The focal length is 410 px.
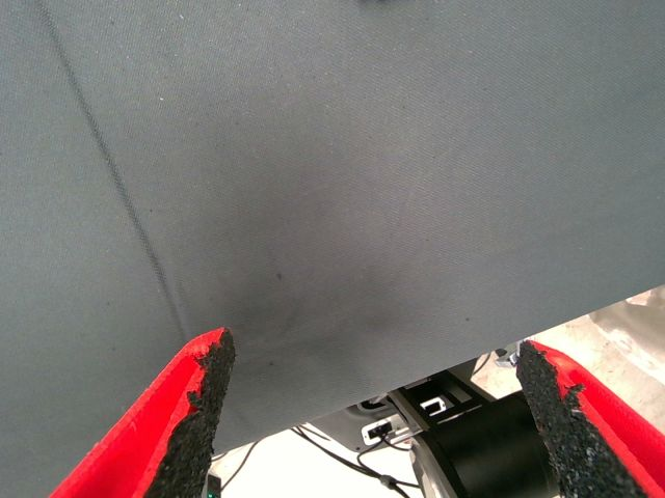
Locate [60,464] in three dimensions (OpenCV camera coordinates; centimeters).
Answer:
(-12.7, 9.6, 18.2)

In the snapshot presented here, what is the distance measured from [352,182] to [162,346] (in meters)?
0.11

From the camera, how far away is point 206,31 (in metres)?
0.15

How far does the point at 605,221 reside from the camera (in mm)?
222

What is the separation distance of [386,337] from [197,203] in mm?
112

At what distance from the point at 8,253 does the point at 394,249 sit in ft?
0.52

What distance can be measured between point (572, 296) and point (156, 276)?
0.22 m

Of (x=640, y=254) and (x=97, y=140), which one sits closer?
(x=97, y=140)

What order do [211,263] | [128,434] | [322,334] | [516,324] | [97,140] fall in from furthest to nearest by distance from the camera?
[516,324] → [322,334] → [211,263] → [97,140] → [128,434]

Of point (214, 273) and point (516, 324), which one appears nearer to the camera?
point (214, 273)

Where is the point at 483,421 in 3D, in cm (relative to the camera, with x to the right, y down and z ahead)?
(16.7, 19.5, 46.3)

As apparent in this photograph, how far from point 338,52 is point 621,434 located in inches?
6.12

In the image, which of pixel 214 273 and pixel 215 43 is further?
pixel 214 273

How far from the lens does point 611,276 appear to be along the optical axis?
23.4cm

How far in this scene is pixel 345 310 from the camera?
0.650 ft

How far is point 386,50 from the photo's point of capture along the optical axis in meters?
0.17

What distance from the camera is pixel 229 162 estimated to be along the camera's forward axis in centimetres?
16.5

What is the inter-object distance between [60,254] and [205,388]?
0.391 ft

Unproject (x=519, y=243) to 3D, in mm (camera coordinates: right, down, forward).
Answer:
(95, -5, 212)

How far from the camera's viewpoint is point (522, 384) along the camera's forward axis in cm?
9.5

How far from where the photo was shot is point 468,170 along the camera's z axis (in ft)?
0.64

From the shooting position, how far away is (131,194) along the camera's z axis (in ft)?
0.52

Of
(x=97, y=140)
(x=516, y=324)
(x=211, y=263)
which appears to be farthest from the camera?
(x=516, y=324)
